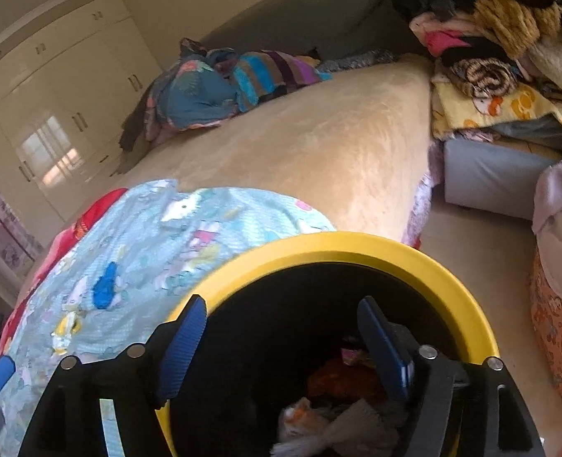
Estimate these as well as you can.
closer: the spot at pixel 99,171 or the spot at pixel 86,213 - The spot at pixel 86,213.
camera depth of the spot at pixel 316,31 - 110.8 centimeters.
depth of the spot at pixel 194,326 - 10.5 centimeters.
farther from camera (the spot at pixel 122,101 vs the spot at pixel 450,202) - The spot at pixel 122,101.
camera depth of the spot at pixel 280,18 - 117.4 centimeters.
